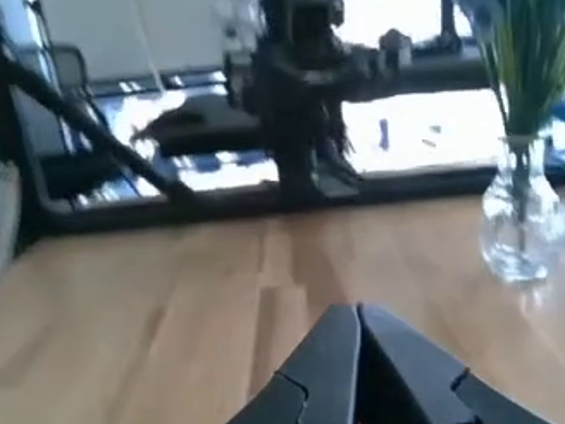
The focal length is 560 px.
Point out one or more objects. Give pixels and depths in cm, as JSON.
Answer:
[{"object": "table", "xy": [307, 276], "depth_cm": 56.7}]

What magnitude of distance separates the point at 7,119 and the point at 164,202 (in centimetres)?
21.9

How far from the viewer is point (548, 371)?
37.5cm

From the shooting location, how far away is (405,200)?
2.486ft

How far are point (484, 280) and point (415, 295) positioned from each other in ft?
0.227

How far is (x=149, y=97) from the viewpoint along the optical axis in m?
3.230

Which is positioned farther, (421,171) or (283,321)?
(421,171)

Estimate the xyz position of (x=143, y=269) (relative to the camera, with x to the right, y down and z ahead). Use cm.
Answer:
(-15.5, 6.5, 63.4)

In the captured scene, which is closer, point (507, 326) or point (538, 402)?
point (538, 402)

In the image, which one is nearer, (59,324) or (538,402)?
(538,402)

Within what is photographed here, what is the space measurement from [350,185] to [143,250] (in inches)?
11.31

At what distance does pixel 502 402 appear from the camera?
64mm

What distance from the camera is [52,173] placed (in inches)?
30.10

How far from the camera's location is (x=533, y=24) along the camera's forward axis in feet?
1.424

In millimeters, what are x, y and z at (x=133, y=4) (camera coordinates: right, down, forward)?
(-798, -1116, 3078)

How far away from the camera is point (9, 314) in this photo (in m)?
0.565

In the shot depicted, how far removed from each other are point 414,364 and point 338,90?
53.7 centimetres

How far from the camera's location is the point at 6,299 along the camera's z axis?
604mm
